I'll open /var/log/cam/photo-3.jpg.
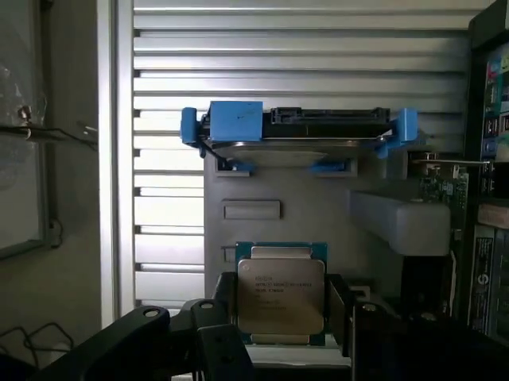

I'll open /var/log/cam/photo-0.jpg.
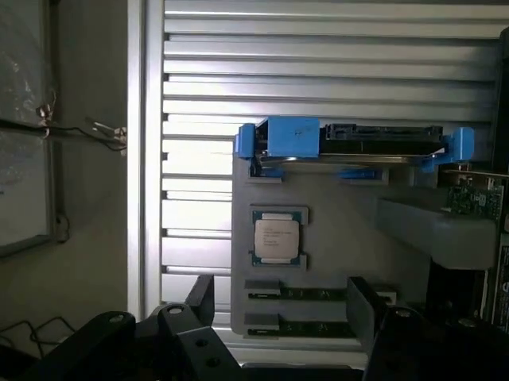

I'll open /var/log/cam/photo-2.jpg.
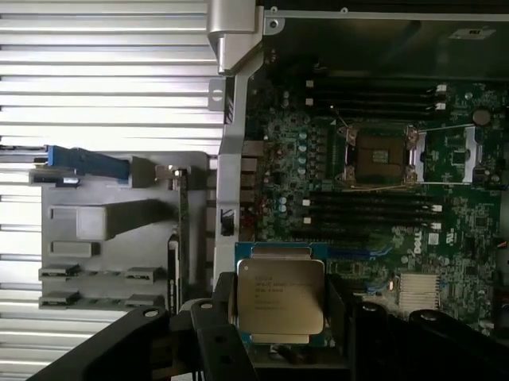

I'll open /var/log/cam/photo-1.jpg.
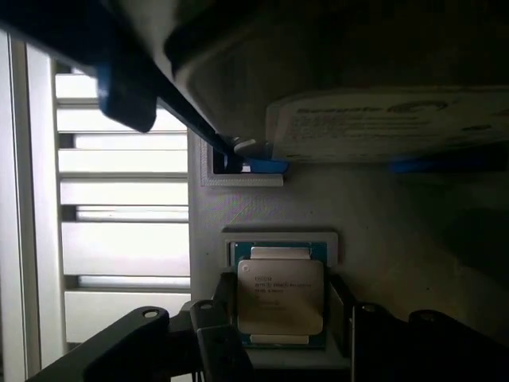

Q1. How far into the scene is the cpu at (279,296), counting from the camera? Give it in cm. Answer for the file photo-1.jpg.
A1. The cpu at (279,296) sits about 14.0 cm away.

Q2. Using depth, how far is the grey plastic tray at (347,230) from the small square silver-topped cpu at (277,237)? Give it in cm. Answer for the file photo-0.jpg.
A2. approx 7.2 cm

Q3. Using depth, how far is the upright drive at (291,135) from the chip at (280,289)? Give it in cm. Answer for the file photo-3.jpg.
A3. They're about 7.6 cm apart.

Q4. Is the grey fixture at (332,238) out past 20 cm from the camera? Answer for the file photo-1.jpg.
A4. no

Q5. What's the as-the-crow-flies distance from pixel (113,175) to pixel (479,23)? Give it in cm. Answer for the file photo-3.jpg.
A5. Estimated: 37.3 cm.

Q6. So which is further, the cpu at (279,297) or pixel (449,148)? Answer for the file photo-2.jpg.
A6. That would be pixel (449,148).

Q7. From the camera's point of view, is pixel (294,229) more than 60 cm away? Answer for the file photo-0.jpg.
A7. no

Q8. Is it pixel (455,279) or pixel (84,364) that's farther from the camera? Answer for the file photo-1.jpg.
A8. Pixel (455,279), it's more distant.

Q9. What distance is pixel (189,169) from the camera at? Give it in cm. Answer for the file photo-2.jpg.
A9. It's roughly 39.7 cm from the lens.

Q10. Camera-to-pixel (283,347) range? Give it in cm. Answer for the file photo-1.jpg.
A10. Its depth is about 15.2 cm.

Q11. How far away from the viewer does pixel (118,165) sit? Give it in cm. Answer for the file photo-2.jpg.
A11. 34.3 cm.

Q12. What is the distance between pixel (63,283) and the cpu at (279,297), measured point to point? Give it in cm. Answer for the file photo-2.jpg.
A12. approx 38.0 cm

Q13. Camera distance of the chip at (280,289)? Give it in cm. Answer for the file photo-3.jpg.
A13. Around 14.0 cm.

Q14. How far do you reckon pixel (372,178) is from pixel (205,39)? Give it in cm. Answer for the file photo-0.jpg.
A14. I'd say 21.3 cm.

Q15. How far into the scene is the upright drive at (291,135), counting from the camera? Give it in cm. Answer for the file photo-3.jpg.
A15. 16.0 cm, roughly.

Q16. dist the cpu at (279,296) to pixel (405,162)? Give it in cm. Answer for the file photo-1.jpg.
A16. It's about 8.6 cm.

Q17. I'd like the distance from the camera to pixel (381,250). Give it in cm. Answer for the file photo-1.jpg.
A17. About 16.1 cm.

